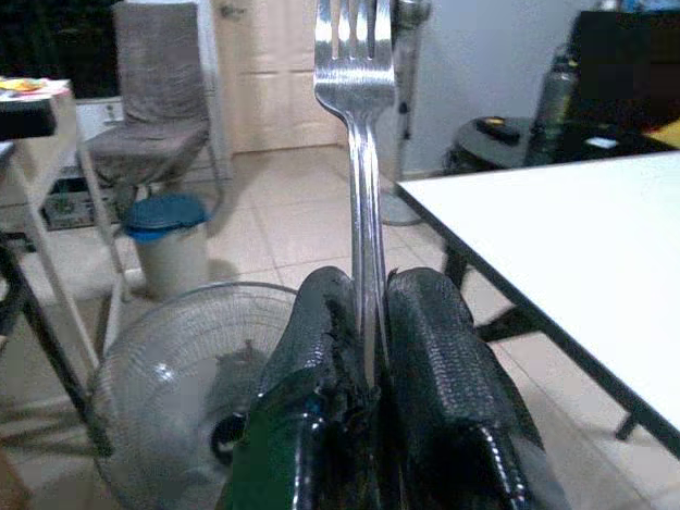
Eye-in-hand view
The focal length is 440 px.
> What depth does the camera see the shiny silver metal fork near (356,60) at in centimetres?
12 cm.
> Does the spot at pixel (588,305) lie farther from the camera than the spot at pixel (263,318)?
No.
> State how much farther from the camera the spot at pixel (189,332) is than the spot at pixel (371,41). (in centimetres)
52 cm.
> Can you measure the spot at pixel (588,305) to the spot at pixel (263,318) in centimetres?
45 cm.
